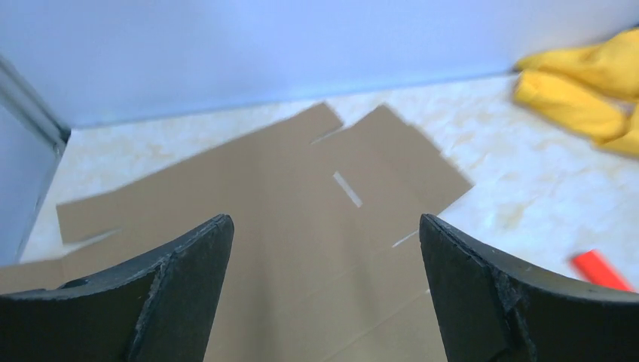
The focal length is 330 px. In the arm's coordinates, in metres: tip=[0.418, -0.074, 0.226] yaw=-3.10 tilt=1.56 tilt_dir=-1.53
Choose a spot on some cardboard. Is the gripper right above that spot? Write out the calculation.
Cardboard: pixel (325, 196)
Going straight down, the gripper lands at: (331, 339)
Offset right in the picture ≈ -0.004 m
Offset up in the picture ≈ 0.161 m
Picture right, in the arm's axes = (cos(yaw), sin(yaw)) = (cos(-3.10), sin(-3.10)) = (-0.999, -0.042)
Picture up, in the arm's axes = (-sin(yaw), cos(yaw)) = (0.042, -0.999)
Move = offset right × picture right + offset up × picture up = -0.004 × (-0.999, -0.042) + 0.161 × (0.042, -0.999) = (0.011, -0.161) m
New position = tip + move = (0.418, -0.074) + (0.011, -0.161) = (0.429, -0.235) m
Length of the move = √(0.011² + (-0.161)²) = 0.161 m
Lined up (within 0.02 m)? 0.161 ≥ 0.02, so no
